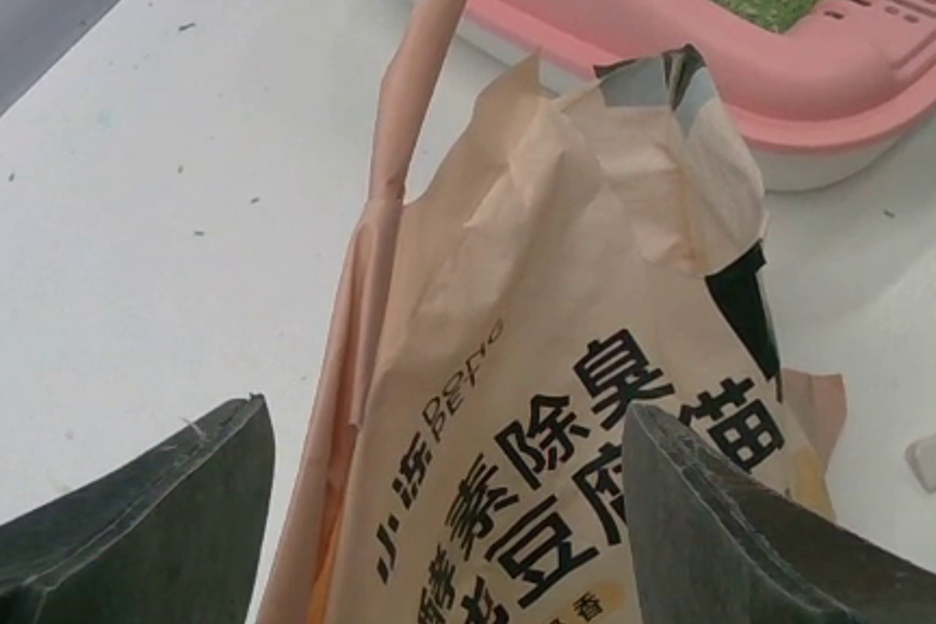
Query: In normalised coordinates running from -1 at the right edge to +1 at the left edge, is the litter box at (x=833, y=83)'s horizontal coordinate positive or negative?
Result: negative
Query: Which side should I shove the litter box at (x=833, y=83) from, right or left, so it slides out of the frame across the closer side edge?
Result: left
